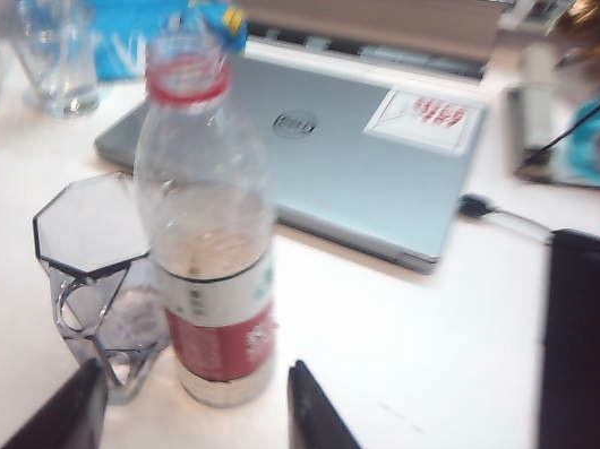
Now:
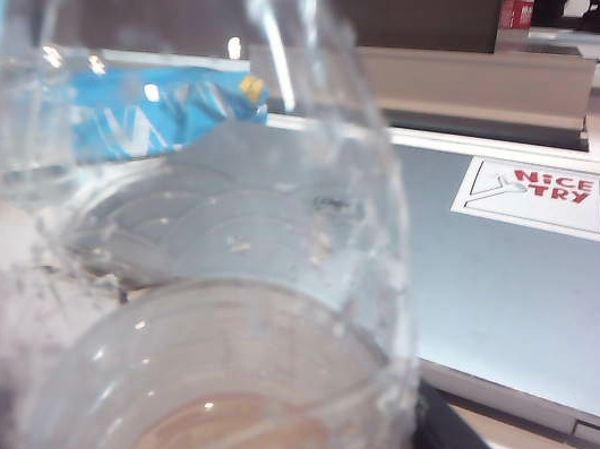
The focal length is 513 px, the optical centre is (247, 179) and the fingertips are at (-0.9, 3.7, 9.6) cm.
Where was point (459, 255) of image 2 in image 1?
[358, 163]
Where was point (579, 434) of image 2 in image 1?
[406, 260]
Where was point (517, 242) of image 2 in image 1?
[397, 155]
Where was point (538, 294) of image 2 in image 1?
[398, 188]
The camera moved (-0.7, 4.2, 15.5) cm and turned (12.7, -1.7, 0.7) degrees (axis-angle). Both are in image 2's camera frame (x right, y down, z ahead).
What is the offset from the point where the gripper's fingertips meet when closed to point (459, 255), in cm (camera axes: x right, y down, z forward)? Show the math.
Match in image 1: (358, 163)
Lens distortion: small
Without the rotation = (358, 163) rotated by (-12.7, 1.7, -0.7) degrees = (377, 277)
Parallax in x = 377 - 459 = -82 px
Pixels from centre = 377 - 247 = 130 px
Depth = (focal length * move right - pixels from centre * move ahead) / parallax = (513 * (-0.7) - 130 * 15.5) / (-82) = (-359.1 - 2015) / (-82) = -2374.1 / (-82) = 29.0 cm
Right of the camera = (x - centre x) * depth / focal length = (459 - 247) * 29.0 / 513 = 12.0 cm
Down from the camera = (y - centre y) * depth / focal length = (255 - 179) * 29.0 / 513 = 4.3 cm
From the fingertips = (right, down, depth) - fingertips = (12.0, 4.3, 29.0) - (-0.9, 3.7, 9.6) = (12.9, 0.6, 19.4) cm
Between the fingers? no
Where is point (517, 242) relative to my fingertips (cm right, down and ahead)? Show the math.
Match in image 1: (397, 155)
Lens distortion: small
Without the rotation = (397, 155) rotated by (-12.7, 1.7, -0.7) degrees = (416, 268)
Parallax in x = 416 - 517 = -101 px
Pixels from centre = 416 - 247 = 169 px
Depth = (focal length * move right - pixels from centre * move ahead) / parallax = (513 * (-0.7) - 169 * 15.5) / (-101) = (-359.1 - 2619.5) / (-101) = -2978.6 / (-101) = 29.5 cm
Right of the camera = (x - centre x) * depth / focal length = (517 - 247) * 29.5 / 513 = 15.5 cm
Down from the camera = (y - centre y) * depth / focal length = (242 - 179) * 29.5 / 513 = 3.6 cm
From the fingertips = (right, down, depth) - fingertips = (15.5, 3.6, 29.5) - (-0.9, 3.7, 9.6) = (16.4, -0.1, 19.9) cm
Between the fingers? no
